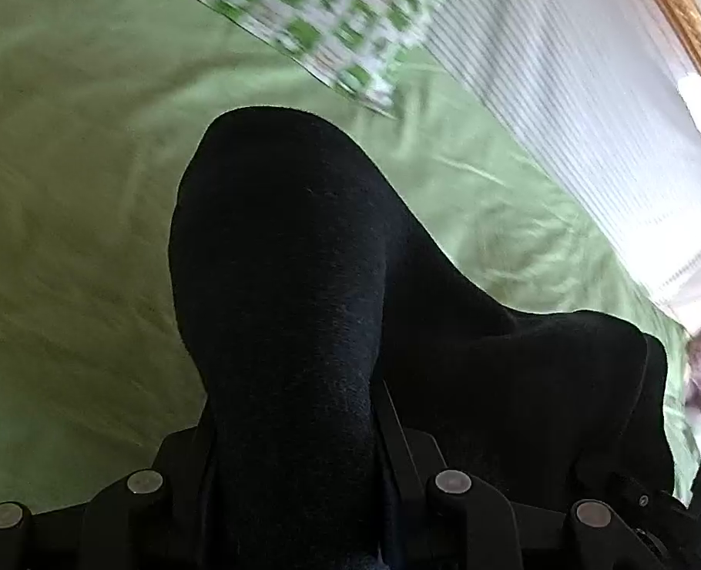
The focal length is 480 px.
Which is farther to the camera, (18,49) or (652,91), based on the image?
(652,91)

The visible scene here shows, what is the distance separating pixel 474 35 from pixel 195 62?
365 mm

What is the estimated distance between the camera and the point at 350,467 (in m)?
0.09

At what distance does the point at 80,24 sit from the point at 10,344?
23.4 cm

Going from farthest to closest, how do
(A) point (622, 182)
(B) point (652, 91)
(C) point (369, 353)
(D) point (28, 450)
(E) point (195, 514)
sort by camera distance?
(A) point (622, 182) → (B) point (652, 91) → (D) point (28, 450) → (C) point (369, 353) → (E) point (195, 514)

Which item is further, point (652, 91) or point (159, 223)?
point (652, 91)

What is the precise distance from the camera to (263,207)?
117mm

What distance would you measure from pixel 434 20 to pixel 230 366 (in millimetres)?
531

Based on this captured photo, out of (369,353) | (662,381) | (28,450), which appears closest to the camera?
(369,353)

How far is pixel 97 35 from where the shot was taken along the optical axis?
25.5cm

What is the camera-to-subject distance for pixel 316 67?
42.2cm

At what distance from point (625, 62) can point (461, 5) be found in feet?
0.95

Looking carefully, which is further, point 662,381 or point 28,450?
point 662,381

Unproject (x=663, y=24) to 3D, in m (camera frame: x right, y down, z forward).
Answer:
(0.509, -0.398, 0.546)

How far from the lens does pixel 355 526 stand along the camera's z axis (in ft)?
0.26

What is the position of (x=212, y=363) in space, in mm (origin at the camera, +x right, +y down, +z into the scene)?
(-30, 17, 99)

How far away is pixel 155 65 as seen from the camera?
0.910 ft

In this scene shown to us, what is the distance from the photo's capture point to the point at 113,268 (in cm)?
19.0

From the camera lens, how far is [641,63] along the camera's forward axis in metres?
0.57

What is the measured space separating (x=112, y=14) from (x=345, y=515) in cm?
35.6

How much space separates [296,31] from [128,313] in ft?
1.08

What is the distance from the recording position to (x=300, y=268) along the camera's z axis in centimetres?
10.6

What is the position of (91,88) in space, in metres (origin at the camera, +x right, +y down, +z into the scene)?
(-0.148, -0.114, 0.228)
